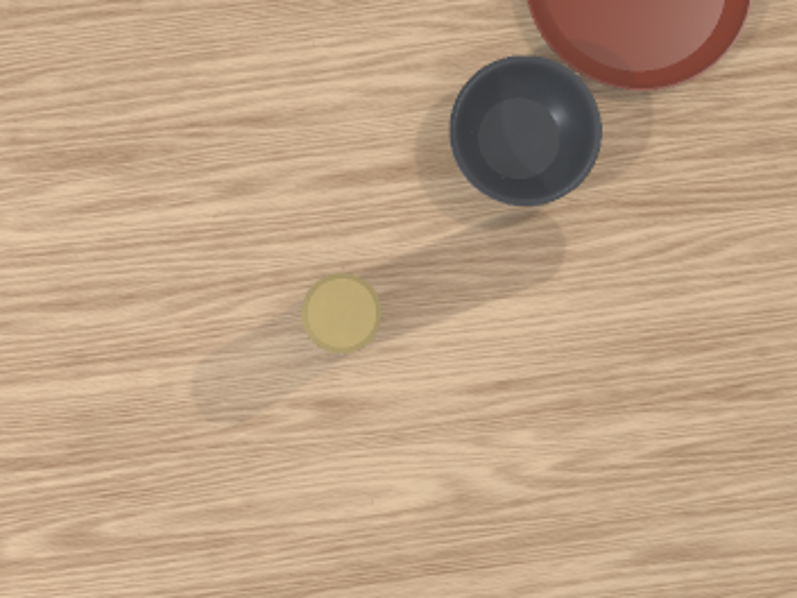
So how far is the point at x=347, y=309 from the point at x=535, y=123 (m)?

0.243 meters

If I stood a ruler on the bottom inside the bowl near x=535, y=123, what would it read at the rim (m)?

0.037 meters

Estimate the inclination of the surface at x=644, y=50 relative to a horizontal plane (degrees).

0°

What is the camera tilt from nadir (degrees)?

4°

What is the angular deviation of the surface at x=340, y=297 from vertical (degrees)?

90°

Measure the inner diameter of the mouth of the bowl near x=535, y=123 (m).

0.106 meters

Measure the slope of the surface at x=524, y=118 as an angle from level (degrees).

0°

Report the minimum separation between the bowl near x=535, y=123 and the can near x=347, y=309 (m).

0.110 meters

